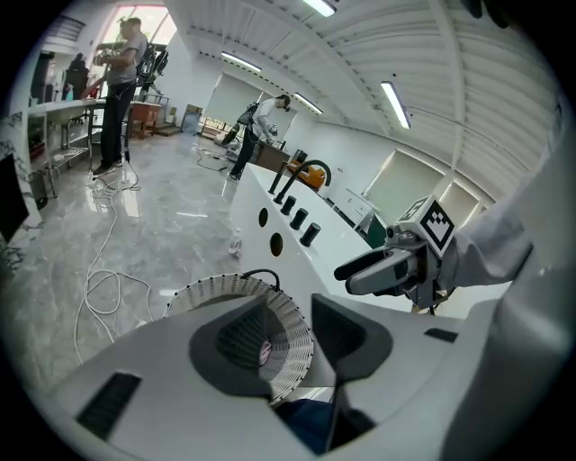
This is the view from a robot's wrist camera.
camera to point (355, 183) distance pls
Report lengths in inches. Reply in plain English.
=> Looking through the camera, point (355, 183) is about 155.5 inches away.
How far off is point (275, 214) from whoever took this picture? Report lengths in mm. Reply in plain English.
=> Looking through the camera, point (275, 214) is about 633 millimeters away.
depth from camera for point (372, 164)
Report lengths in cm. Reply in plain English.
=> The camera sees point (372, 164) at a depth of 352.4 centimeters.
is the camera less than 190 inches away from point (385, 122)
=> Yes
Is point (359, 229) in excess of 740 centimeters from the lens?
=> No
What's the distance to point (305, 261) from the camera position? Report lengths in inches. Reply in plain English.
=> From the viewpoint of this photo, point (305, 261) is 18.1 inches away.
